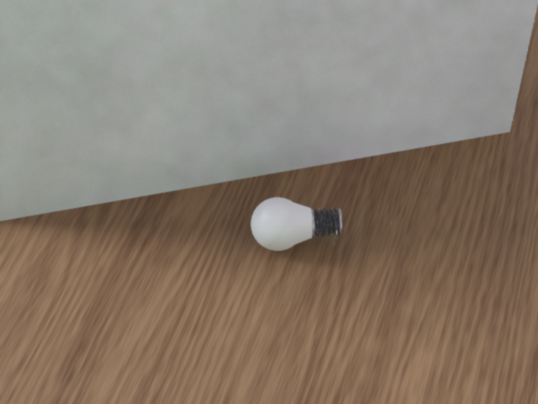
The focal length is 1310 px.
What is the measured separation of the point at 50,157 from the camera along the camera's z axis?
51.7 cm

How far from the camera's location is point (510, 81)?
55.5 cm

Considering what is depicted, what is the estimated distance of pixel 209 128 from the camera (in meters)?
0.53

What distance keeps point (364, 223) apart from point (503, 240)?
0.06 meters

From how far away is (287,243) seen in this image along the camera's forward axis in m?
0.52

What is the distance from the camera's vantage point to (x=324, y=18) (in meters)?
0.50

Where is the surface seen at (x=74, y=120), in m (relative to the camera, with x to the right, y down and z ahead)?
(-0.075, -0.031, 0.506)

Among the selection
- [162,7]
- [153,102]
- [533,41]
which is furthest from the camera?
[533,41]

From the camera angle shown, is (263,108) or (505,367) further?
(263,108)

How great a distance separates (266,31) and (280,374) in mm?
130

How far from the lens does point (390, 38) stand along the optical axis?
51.9cm

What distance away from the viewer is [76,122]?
0.51 metres

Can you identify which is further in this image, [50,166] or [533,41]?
[533,41]

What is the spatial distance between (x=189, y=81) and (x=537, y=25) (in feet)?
0.68

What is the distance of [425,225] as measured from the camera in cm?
53.9

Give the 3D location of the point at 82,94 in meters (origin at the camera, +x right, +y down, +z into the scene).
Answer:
(-0.071, -0.041, 0.498)

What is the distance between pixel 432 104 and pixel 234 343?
13.8cm
